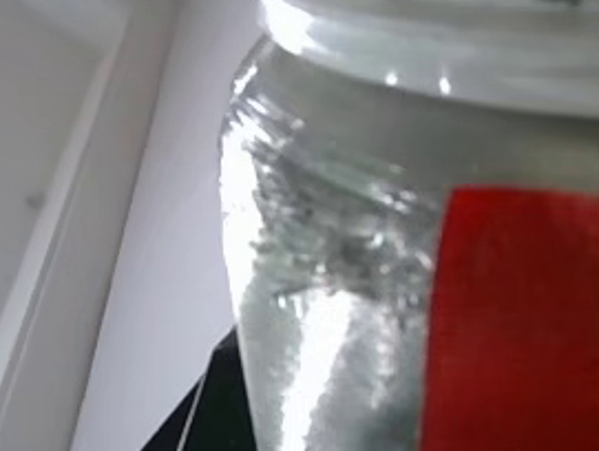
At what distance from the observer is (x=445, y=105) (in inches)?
2.14

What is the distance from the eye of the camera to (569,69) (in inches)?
2.02

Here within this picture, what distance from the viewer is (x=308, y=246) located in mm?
57

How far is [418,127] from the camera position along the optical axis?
0.178 feet

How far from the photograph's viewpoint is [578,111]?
51 mm

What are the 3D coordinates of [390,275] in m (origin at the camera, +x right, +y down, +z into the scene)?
(0.006, 0.003, 0.054)

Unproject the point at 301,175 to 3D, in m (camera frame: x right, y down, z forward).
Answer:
(0.000, -0.003, 0.058)

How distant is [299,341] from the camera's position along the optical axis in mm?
57

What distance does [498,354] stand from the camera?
52 millimetres

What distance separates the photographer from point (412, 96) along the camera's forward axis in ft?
0.181

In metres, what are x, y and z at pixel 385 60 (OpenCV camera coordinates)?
(0.006, -0.010, 0.056)

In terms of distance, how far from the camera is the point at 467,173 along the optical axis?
0.053 metres
